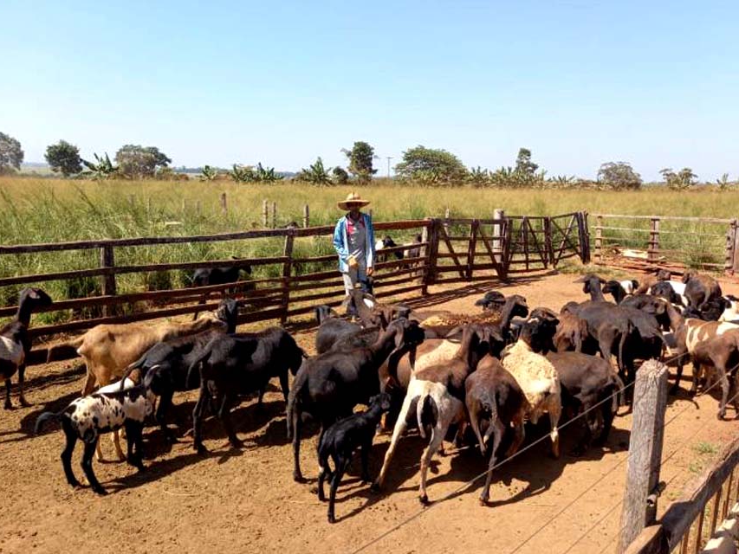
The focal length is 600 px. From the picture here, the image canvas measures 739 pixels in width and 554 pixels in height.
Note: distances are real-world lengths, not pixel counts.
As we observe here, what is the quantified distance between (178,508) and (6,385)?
11.5 ft

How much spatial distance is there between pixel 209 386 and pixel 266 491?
1.42 m

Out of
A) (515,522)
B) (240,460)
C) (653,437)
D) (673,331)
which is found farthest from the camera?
(673,331)

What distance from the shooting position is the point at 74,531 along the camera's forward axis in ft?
15.7

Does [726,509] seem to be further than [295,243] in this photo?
No

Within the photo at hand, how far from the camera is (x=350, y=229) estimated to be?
954 cm

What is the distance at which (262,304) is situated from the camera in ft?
35.6

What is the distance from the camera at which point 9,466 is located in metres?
5.80

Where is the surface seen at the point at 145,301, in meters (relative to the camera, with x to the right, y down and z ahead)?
(-4.03, 0.44, 10.88)

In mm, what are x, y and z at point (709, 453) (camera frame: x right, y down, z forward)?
(3408, 1764, 5949)

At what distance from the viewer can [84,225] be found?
41.9 ft

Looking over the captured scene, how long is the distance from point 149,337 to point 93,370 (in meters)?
0.73

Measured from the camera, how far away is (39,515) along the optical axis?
4996 millimetres

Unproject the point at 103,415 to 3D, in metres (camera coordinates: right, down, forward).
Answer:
(-2.36, 1.23, 5.36)

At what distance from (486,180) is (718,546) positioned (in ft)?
147

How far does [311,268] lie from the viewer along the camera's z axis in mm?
14719

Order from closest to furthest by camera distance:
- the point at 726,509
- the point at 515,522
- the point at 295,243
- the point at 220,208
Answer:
the point at 726,509 → the point at 515,522 → the point at 295,243 → the point at 220,208

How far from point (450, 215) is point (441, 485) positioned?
65.1ft

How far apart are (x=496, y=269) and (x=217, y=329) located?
10477 millimetres

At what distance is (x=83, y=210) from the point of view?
13883 millimetres

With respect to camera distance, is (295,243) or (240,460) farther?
(295,243)

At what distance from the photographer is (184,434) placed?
659cm

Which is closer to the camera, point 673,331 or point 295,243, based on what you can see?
point 673,331
